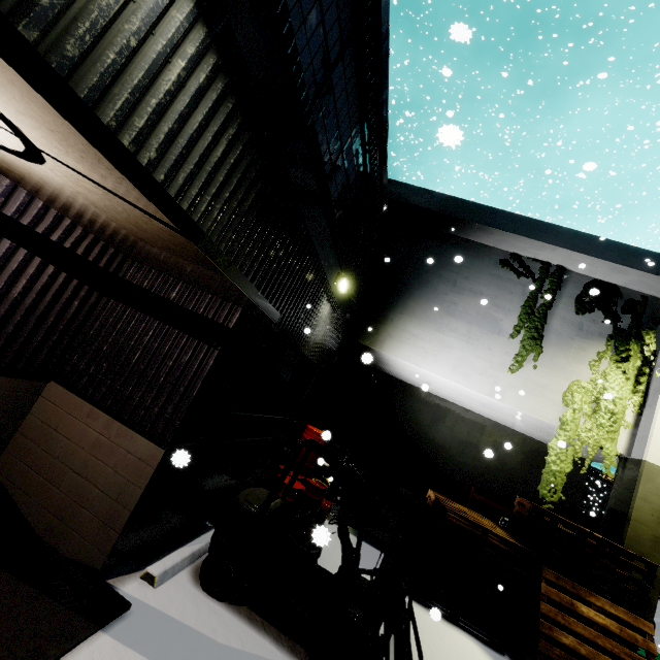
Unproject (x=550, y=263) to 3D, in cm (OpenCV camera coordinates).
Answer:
(728, -220, 1091)

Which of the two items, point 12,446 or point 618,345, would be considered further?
point 618,345

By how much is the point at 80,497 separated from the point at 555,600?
26.8ft

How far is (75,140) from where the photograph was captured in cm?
155

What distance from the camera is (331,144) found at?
4.99 m

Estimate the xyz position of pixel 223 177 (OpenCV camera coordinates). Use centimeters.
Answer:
(-98, -140, 303)

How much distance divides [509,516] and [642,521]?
493 centimetres

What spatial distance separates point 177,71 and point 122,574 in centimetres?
515

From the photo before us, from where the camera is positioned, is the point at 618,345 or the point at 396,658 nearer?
the point at 396,658

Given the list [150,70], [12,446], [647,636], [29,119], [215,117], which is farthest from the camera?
[647,636]

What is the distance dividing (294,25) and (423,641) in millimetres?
8772

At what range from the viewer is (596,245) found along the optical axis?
9.93m

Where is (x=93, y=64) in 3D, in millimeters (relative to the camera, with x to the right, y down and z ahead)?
(-1303, -1462, 1817)

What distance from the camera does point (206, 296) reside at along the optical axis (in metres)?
4.36

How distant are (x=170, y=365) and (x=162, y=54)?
3.15 meters

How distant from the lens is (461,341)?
10.7 meters

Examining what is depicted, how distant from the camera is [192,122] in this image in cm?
252

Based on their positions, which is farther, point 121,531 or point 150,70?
point 121,531

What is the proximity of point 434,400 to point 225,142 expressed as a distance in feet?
43.7

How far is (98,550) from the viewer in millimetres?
3666

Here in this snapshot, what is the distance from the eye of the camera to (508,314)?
10.8 m

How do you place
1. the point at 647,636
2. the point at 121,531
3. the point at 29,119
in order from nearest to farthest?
1. the point at 29,119
2. the point at 121,531
3. the point at 647,636

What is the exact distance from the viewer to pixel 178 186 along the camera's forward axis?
2.63m
